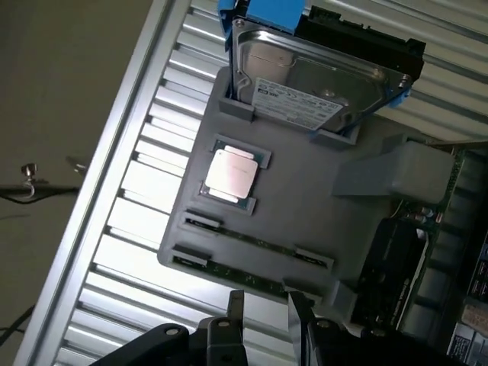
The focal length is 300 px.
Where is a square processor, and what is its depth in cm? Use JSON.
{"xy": [232, 169], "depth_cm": 28.4}
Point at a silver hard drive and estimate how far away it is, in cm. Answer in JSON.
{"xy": [297, 81], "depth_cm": 19.1}
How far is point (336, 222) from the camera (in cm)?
29.6
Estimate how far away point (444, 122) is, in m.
0.308
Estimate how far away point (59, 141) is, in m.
1.157
